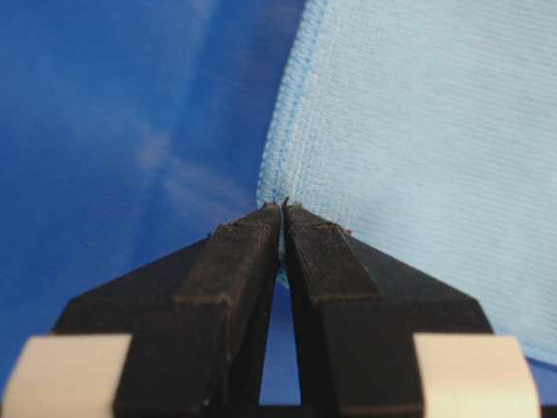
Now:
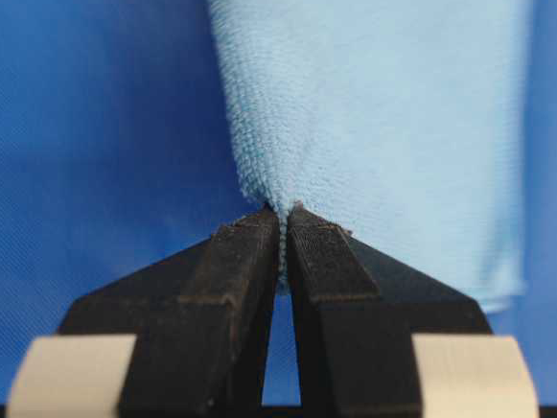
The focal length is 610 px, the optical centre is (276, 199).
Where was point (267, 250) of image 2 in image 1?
on the gripper
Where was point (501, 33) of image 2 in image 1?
out of view
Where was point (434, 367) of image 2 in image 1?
on the gripper
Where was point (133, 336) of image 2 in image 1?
on the gripper
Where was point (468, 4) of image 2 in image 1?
out of view
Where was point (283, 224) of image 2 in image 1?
moved
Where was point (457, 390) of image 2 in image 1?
on the gripper
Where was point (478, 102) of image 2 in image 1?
out of view
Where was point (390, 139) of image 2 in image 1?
out of view
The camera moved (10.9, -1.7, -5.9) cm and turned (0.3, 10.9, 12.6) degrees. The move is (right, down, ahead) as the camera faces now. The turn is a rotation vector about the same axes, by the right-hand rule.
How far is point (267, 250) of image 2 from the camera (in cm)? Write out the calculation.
Same point in image 1: it moves with the camera, so can't triangulate
Depth ≈ 13.1 cm
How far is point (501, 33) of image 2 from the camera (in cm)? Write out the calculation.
Same point in image 1: out of view, so can't triangulate
Depth ≈ 24.1 cm
